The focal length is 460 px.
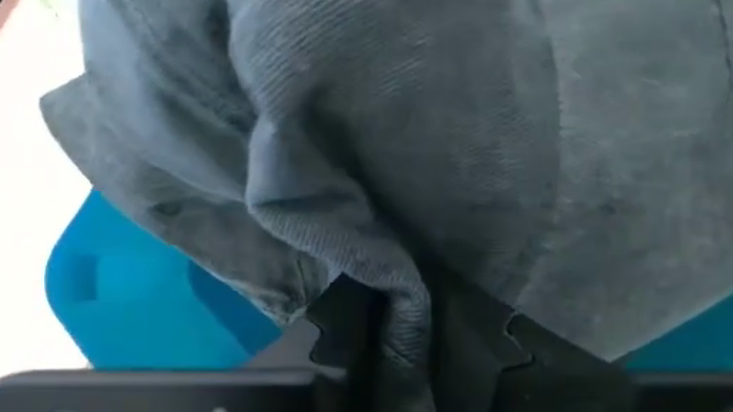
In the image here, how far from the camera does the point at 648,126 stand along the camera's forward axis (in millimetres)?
111

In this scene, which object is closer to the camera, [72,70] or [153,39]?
[153,39]

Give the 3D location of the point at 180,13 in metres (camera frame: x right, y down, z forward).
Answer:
(-0.040, -0.041, 0.097)

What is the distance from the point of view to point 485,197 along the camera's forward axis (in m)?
0.10

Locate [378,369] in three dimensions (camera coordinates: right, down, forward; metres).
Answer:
(0.002, 0.030, 0.085)

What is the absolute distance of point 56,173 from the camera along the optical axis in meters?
0.28

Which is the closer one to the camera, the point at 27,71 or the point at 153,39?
the point at 153,39

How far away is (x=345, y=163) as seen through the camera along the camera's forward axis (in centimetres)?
9.4

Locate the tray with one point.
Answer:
(111,282)

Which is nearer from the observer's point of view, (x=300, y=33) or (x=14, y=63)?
(x=300, y=33)

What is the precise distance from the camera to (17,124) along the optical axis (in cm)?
29.4

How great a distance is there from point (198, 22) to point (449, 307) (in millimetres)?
78

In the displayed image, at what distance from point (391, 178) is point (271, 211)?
26 millimetres

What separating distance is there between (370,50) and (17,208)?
30.0 centimetres

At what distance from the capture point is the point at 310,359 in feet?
0.20

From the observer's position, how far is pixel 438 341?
0.08 m

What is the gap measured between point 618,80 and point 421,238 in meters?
0.06

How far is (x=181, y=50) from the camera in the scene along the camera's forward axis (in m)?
0.10
